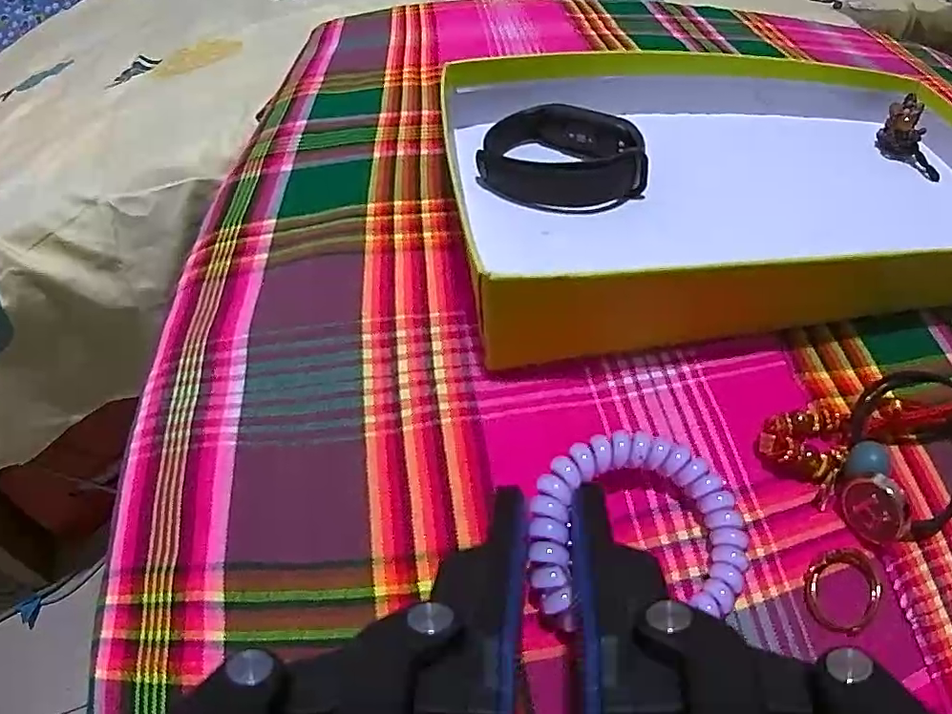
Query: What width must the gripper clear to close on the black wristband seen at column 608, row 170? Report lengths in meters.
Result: 0.064
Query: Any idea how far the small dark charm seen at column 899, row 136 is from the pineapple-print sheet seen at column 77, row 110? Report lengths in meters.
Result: 0.747
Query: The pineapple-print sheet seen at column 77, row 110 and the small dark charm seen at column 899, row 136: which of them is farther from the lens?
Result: pineapple-print sheet
